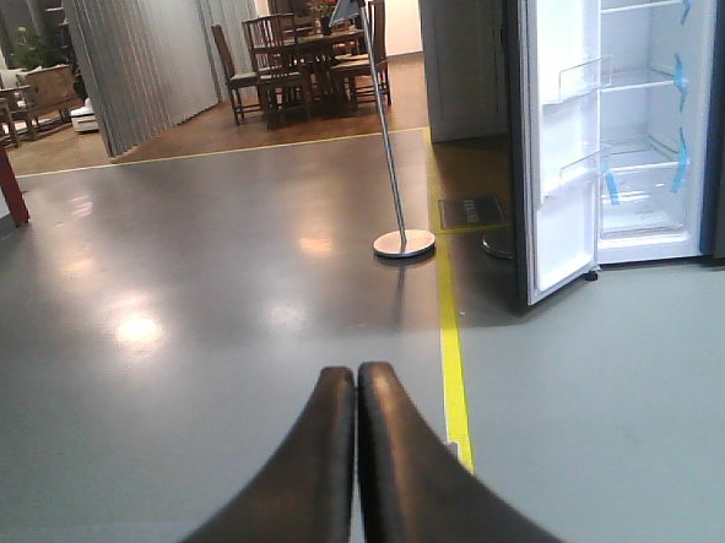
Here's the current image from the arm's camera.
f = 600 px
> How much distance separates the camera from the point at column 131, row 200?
Maybe 406.6 cm.
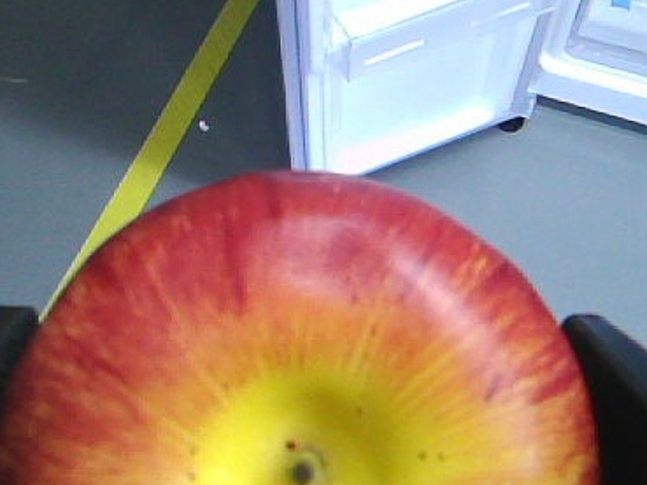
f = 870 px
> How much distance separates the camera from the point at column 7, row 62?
Maybe 146.5 cm.
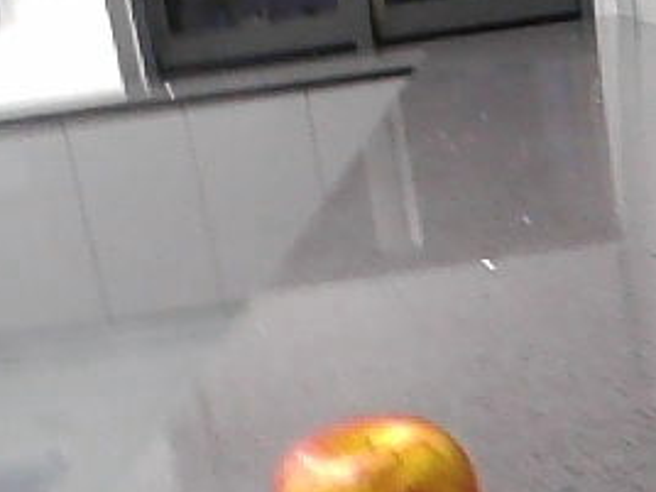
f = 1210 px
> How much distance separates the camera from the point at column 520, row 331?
Maybe 72.2 cm.
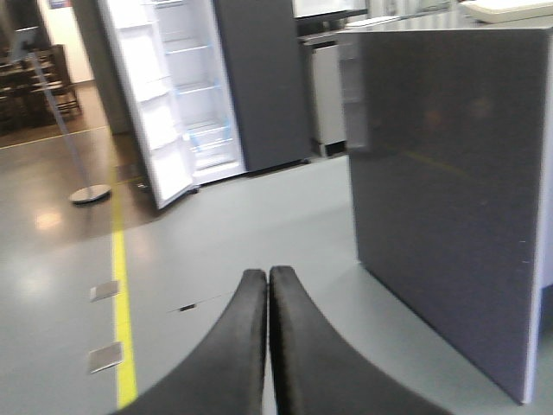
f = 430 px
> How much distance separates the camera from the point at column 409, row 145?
Maybe 120.7 cm.
